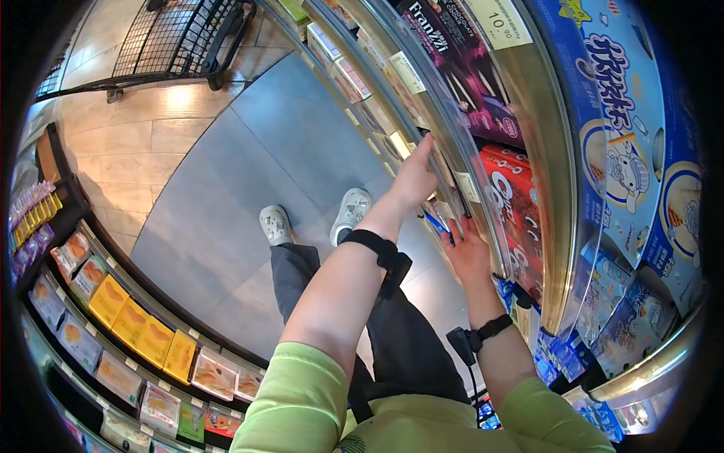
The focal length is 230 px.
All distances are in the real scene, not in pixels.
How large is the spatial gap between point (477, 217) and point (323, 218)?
0.705m

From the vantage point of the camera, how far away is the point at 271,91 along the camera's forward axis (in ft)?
2.354

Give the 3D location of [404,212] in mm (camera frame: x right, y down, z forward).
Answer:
(56, -23, 314)

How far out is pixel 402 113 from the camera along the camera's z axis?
1.448 ft

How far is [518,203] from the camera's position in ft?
0.846

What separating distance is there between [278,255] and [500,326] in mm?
723

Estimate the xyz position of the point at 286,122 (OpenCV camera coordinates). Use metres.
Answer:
(-0.296, -0.410, 0.787)

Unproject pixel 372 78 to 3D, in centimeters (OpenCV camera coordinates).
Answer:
(1.8, -32.3, 41.8)

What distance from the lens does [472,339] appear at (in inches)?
12.38

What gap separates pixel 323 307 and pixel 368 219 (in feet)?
0.417

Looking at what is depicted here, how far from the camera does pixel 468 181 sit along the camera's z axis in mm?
353

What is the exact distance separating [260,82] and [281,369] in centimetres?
91.7

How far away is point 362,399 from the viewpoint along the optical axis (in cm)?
33.6

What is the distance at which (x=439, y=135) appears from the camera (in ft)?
1.094

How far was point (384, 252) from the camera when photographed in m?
0.274

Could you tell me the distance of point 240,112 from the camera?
72.6cm
